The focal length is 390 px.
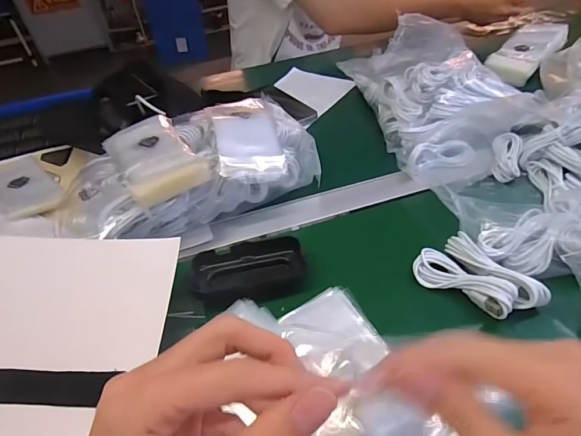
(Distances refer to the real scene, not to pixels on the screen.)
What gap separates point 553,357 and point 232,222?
1.199 ft

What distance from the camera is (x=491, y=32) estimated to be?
2.635ft

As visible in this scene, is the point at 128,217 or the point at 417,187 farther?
the point at 417,187

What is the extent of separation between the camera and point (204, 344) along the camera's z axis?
173 millimetres

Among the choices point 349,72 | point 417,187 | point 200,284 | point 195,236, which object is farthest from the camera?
point 349,72

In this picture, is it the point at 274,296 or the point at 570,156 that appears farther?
the point at 570,156

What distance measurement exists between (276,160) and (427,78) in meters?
0.259

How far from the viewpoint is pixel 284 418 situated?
0.460 feet

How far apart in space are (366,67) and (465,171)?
0.252 metres

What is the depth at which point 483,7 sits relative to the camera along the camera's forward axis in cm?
72.8

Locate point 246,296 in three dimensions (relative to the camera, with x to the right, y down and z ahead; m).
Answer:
(-0.040, 0.073, 0.356)

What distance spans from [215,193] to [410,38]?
38.5cm

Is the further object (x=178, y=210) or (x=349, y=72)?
(x=349, y=72)

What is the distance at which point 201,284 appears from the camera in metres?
0.379

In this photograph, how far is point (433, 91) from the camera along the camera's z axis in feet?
1.717

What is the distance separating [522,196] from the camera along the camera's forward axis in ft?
1.469

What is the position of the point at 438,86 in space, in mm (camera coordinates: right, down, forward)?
(195, -172, 524)

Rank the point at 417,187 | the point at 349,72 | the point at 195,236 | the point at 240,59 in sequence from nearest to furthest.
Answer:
1. the point at 195,236
2. the point at 417,187
3. the point at 349,72
4. the point at 240,59

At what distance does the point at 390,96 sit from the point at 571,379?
0.477 metres

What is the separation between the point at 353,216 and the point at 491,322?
0.211 metres

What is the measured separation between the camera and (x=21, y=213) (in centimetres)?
45.5

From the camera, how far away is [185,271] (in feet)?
1.206

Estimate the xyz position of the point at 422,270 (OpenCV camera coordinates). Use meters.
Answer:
(0.126, 0.050, 0.368)
